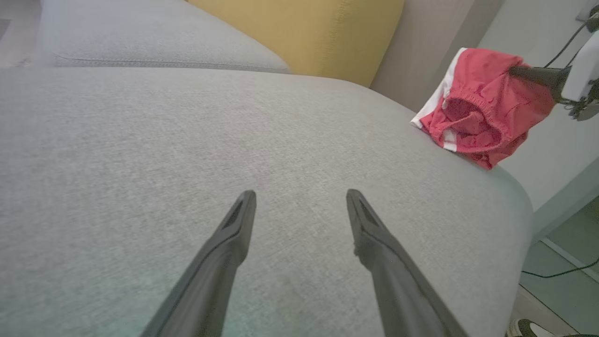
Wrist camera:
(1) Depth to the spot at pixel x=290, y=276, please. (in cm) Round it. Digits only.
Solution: 13
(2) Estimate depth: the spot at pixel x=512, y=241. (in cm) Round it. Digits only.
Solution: 23
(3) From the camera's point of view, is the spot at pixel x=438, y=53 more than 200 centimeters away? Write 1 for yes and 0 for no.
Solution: 0
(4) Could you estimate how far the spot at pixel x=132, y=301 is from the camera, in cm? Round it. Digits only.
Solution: 10
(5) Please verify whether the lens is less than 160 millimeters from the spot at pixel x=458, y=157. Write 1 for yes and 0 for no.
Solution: 0
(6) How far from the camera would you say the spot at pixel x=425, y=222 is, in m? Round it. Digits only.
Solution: 0.20
